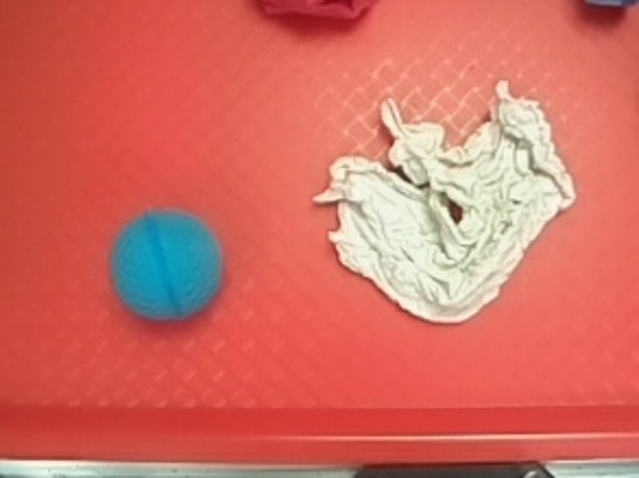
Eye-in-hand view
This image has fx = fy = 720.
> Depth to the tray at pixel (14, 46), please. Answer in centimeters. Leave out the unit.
30.5
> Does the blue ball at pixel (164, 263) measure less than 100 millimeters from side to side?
yep
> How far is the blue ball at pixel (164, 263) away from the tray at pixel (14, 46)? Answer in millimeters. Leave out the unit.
125
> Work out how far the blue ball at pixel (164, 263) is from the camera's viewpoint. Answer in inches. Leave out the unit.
10.8
